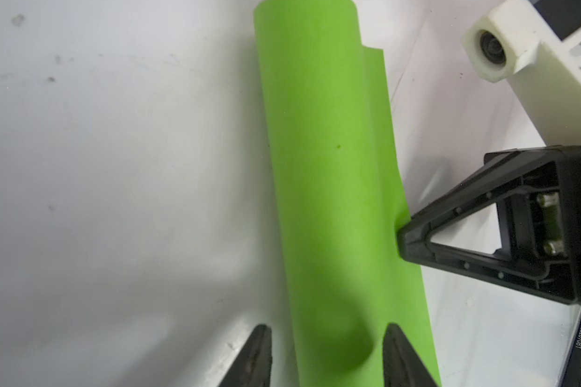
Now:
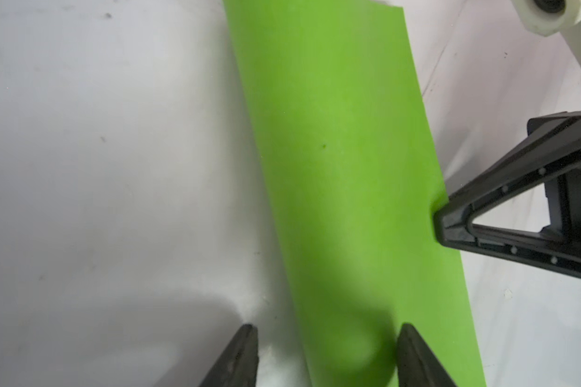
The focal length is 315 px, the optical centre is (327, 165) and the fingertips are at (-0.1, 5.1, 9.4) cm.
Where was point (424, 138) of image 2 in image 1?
[391, 160]
